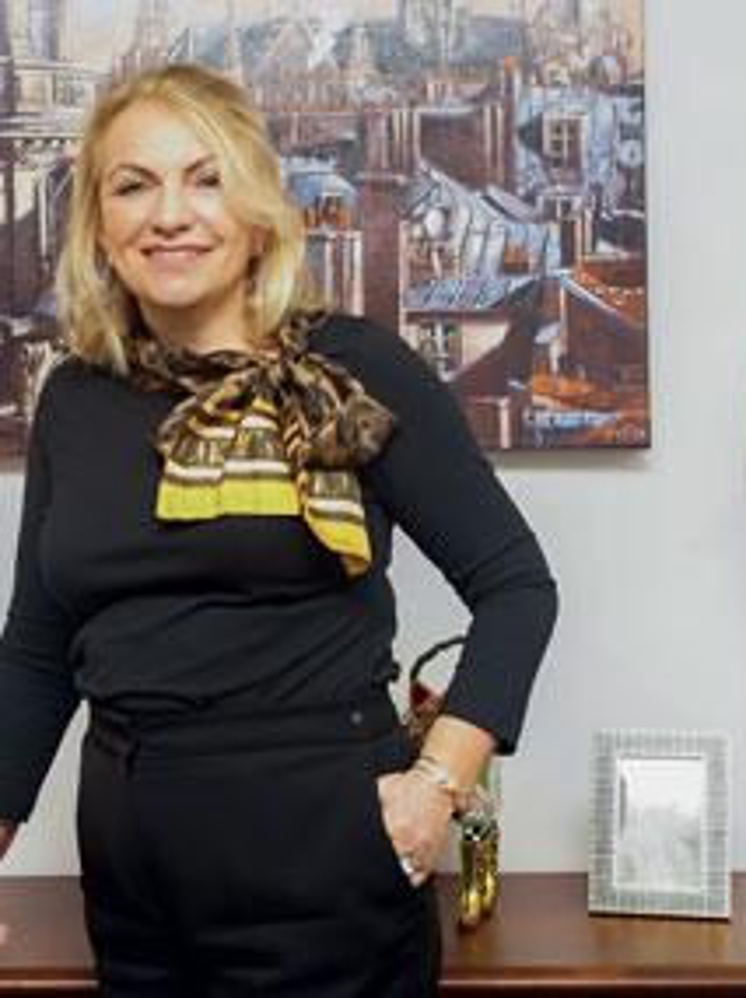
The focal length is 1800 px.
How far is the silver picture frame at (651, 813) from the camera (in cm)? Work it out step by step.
Edge pixels: (659, 731), (659, 917)
Real size ≈ 23.4 cm
Apparent size = 917 - 731 = 186 px
Distance from the camera = focal length * real size / apparent size = 1800 * 23.4 / 186 = 226.5 cm
